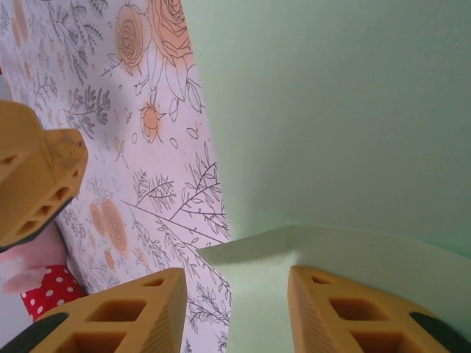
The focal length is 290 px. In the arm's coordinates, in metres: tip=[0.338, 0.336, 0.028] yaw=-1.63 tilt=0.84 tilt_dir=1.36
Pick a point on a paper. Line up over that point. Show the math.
Paper: at (419, 272)
Going straight down, the gripper lands at: (256, 269)
Offset right in the picture ≈ 0.045 m
Offset up in the picture ≈ 0.022 m
Picture right, in the arm's axes = (cos(yaw), sin(yaw)) = (cos(-1.63), sin(-1.63)) = (-0.059, -0.998)
Picture up, in the arm's axes = (-sin(yaw), cos(yaw)) = (0.998, -0.059)
Move = offset right · picture right + offset up · picture up = 0.045 · (-0.059, -0.998) + 0.022 · (0.998, -0.059) = (0.019, -0.046) m
Target = tip + move = (0.338, 0.336) + (0.019, -0.046) = (0.357, 0.290) m
Distance to move = √(0.019² + (-0.046)²) = 0.050 m
Lined up already (within 0.02 m)? 0.050 ≥ 0.02, so no
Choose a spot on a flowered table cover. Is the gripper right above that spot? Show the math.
Flowered table cover: at (101, 68)
Going straight down, the gripper lands at: (256, 269)
Offset right in the picture ≈ -0.124 m
Offset up in the picture ≈ 0.067 m
Picture right, in the arm's axes = (cos(yaw), sin(yaw)) = (cos(-1.63), sin(-1.63)) = (-0.059, -0.998)
Picture up, in the arm's axes = (-sin(yaw), cos(yaw)) = (0.998, -0.059)
Move = offset right · picture right + offset up · picture up = -0.124 · (-0.059, -0.998) + 0.067 · (0.998, -0.059) = (0.074, 0.120) m
Target = tip + move = (0.338, 0.336) + (0.074, 0.120) = (0.412, 0.456) m
Distance to move = √(0.074² + 0.120²) = 0.141 m
Lined up (within 0.02 m)? 0.141 ≥ 0.02, so no
